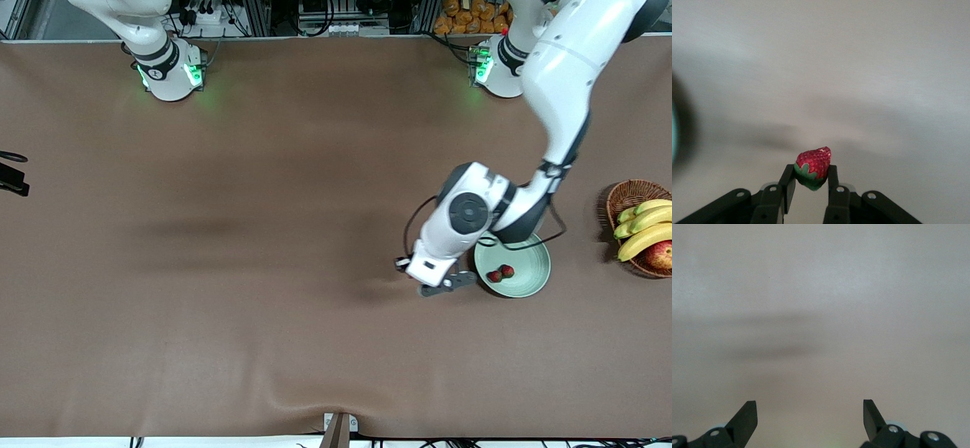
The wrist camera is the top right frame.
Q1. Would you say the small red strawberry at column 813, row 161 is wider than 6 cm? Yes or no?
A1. No.

